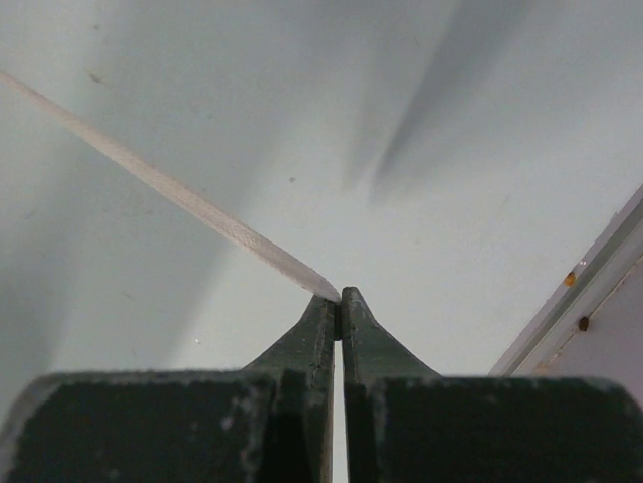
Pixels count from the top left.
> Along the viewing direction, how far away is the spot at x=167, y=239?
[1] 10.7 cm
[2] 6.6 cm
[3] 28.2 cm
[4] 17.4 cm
[4]
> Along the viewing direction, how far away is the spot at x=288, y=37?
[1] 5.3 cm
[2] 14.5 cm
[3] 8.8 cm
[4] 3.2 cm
[2]
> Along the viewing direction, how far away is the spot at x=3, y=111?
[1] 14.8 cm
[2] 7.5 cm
[1]
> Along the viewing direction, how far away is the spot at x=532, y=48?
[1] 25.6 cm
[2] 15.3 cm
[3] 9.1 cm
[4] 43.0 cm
[2]
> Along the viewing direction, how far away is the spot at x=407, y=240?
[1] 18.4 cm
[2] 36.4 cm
[1]
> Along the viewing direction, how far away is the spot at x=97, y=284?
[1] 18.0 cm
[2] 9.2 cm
[1]
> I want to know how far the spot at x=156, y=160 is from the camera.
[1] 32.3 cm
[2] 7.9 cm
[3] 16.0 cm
[3]
